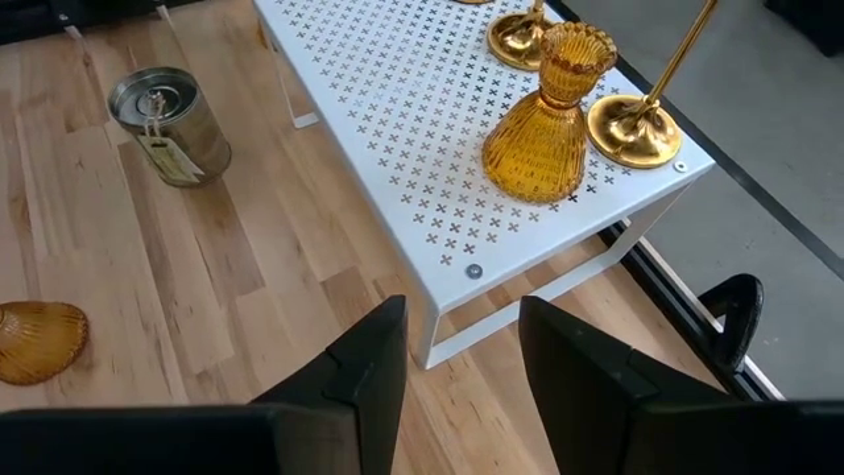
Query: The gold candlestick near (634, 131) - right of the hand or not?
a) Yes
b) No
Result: a) Yes
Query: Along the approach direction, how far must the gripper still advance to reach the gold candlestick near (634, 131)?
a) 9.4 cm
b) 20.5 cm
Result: b) 20.5 cm
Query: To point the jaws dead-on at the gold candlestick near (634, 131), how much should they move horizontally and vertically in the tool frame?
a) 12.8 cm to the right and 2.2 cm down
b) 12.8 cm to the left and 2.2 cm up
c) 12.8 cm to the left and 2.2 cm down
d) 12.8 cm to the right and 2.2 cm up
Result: d) 12.8 cm to the right and 2.2 cm up
